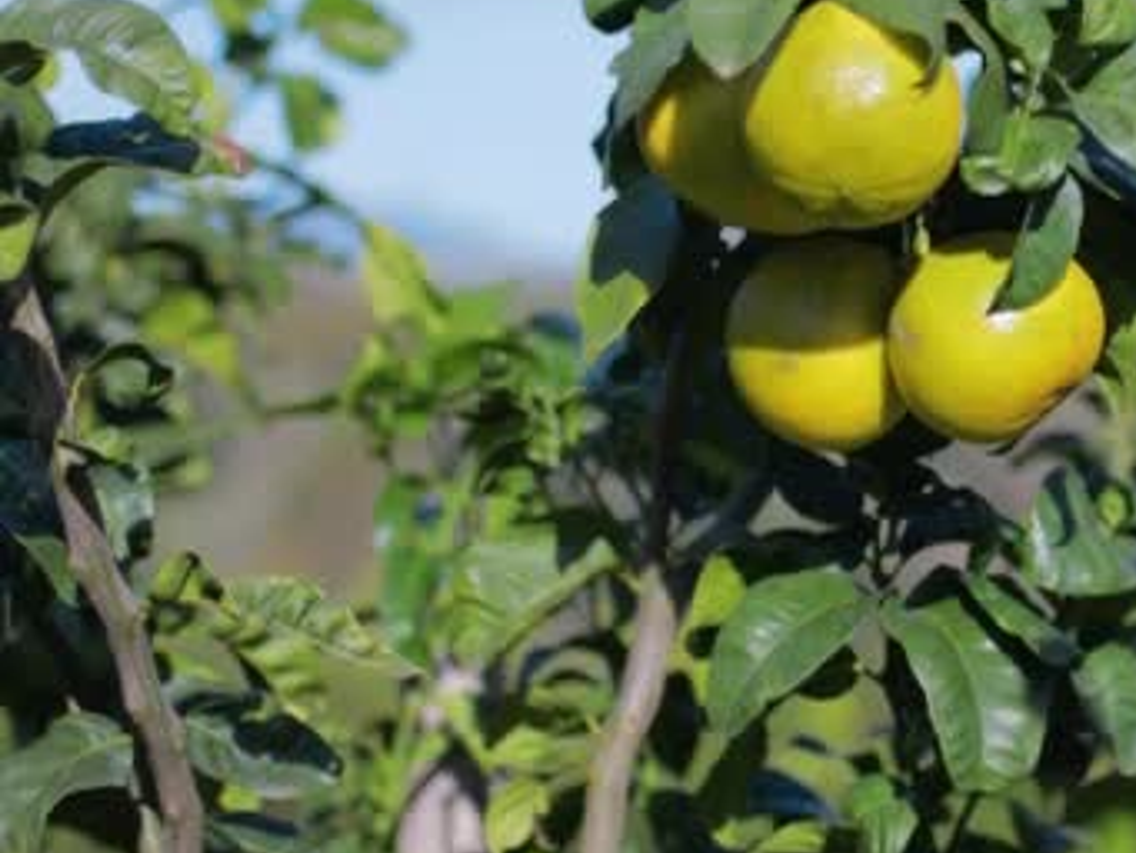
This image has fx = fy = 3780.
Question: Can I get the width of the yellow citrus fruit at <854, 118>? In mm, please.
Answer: 83 millimeters.

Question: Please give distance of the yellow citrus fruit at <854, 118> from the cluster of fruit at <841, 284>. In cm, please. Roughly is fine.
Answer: 15 centimeters.

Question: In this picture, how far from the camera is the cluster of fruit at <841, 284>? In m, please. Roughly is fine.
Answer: 1.58 meters.

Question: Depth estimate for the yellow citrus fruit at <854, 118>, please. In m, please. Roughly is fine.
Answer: 1.45 meters.

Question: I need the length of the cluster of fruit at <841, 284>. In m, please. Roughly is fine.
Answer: 0.20 meters.

